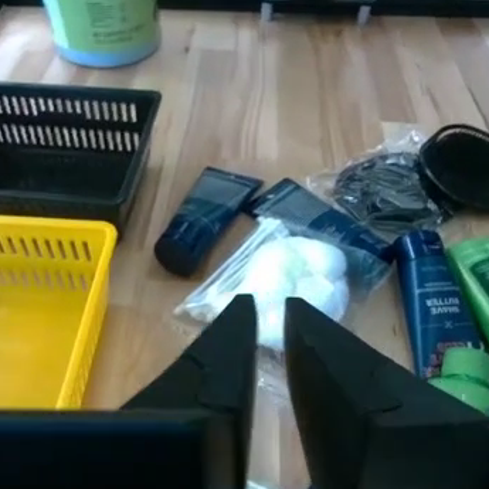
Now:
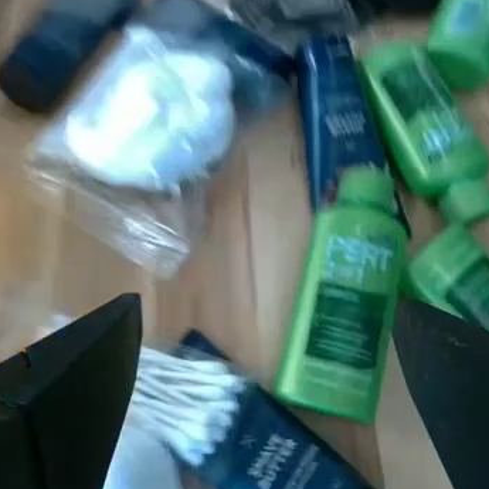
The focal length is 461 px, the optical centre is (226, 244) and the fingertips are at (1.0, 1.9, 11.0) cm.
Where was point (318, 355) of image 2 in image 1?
out of view
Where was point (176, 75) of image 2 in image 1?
[303, 258]
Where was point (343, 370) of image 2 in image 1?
out of view
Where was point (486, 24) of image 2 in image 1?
out of view
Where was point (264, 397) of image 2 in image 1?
out of view
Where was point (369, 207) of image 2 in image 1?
[473, 382]
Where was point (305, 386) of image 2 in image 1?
out of view
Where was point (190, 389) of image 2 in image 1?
out of view
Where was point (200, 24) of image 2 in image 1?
[315, 215]
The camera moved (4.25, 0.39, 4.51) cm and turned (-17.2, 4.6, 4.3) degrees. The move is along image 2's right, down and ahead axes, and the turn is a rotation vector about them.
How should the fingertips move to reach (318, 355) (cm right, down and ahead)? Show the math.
Same point in image 1: out of view, so can't triangulate
Depth by eye ~ 16.6 cm
Right of the camera = (x - centre x) * depth / focal length = (318 - 226) * 16.6 / 461 = 3.3 cm
Down from the camera = (y - centre y) * depth / focal length = (355 - 244) * 16.6 / 461 = 4.0 cm
Offset = (right, down, depth) - fingertips = (3.3, 4.0, 16.6) - (1.0, 1.9, 11.0) = (2.3, 2.1, 5.6) cm
Between the fingers? no
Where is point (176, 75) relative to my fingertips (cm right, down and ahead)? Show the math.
Same point in image 1: (303, 258)
Lens distortion: small
With the camera's turn undone = (303, 258) rotated by (17.2, -4.6, -4.3) degrees = (263, 112)
Disparity in x = 263 - 176 = 87 px
Pixels from centre = 263 - 226 = 37 px
Depth = (focal length * move right - pixels from centre * move ahead) / disparity = (461 * 4.25 - 37 * 4.51) / 87 = (1959.25 - 166.87) / 87 = 1792.38 / 87 = 20.6 cm
Right of the camera = (x - centre x) * depth / focal length = (176 - 226) * 20.6 / 461 = -2.2 cm
Down from the camera = (y - centre y) * depth / focal length = (75 - 244) * 20.6 / 461 = -7.6 cm
Offset = (right, down, depth) - fingertips = (-2.2, -7.6, 20.6) - (1.0, 1.9, 11.0) = (-3.2, -9.5, 9.6) cm
Between the fingers? no
